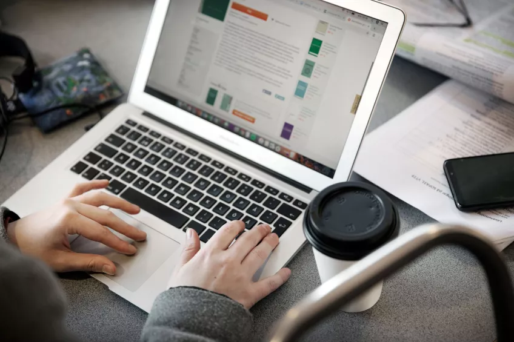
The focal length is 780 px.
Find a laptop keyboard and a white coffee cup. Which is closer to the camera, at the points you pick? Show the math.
Laptop keyboard: pixel (183, 183), depth ~ 92.9 cm
White coffee cup: pixel (350, 232), depth ~ 73.0 cm
Comparison: 73.0 < 92.9
Closer: white coffee cup
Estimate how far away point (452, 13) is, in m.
1.07
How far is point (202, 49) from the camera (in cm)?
96.2
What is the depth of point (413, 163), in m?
0.94
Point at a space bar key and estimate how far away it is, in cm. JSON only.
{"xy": [155, 207], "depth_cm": 90.7}
